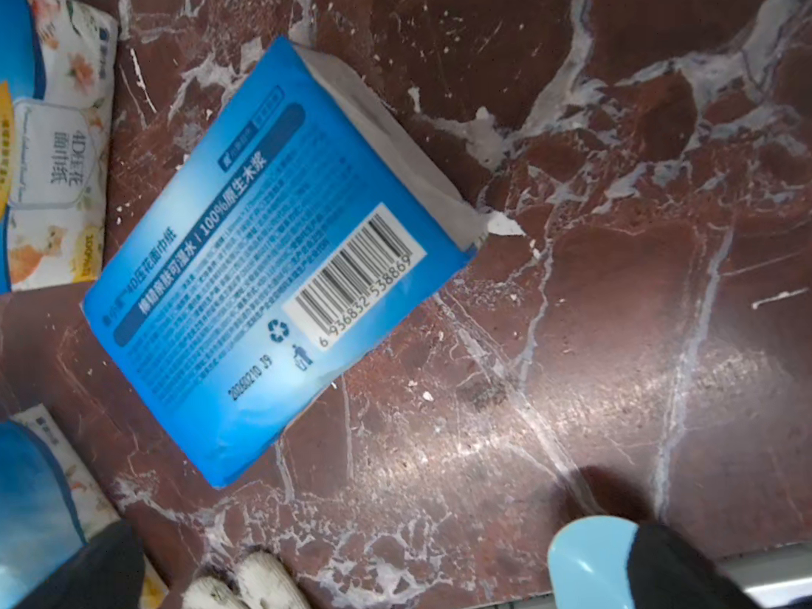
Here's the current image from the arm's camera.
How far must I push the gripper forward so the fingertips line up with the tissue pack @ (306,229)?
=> Still 8.4 cm.
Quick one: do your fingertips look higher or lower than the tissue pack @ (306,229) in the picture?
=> The fingertips are lower in the picture.
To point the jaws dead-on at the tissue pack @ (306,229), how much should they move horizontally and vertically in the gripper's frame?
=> It's 2.6 cm to the left and 2.5 cm up.
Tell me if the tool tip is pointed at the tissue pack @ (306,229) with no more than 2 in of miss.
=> yep
